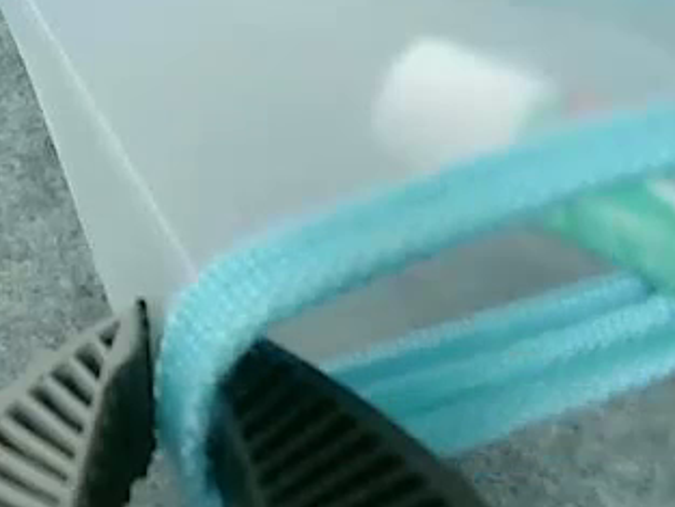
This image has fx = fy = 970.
Prompt: Can you tell me which is farther away, the point at (x=14, y=253) or the point at (x=52, y=432)? Answer in a sentence.
Response: Of the pair the point at (x=14, y=253) and the point at (x=52, y=432), the one farther out is the point at (x=14, y=253).

Prompt: Can you tell me which is farther away, the point at (x=44, y=119) or the point at (x=665, y=505)? Answer in a sentence.
Response: Of the pair the point at (x=44, y=119) and the point at (x=665, y=505), the one farther out is the point at (x=44, y=119).

Prompt: Can you tell me which is farther away, the point at (x=660, y=132) or the point at (x=613, y=464)? Answer in a sentence.
Response: Of the pair the point at (x=660, y=132) and the point at (x=613, y=464), the one farther out is the point at (x=613, y=464).

Prompt: Estimate depth: the point at (x=376, y=477). Answer in a sentence.
Response: The camera sees the point at (x=376, y=477) at a depth of 9.4 centimeters.

Prompt: Taking depth into account, what's the distance between the point at (x=44, y=119) and the point at (x=665, y=505)? Answer in a sentence.
Response: Taking depth into account, the point at (x=44, y=119) and the point at (x=665, y=505) are 16.9 centimeters apart.

Prompt: Say how far the point at (x=52, y=432) is from the point at (x=14, y=253). Answer in a sentence.
Response: The real-world distance between the point at (x=52, y=432) and the point at (x=14, y=253) is approximately 13.5 centimeters.

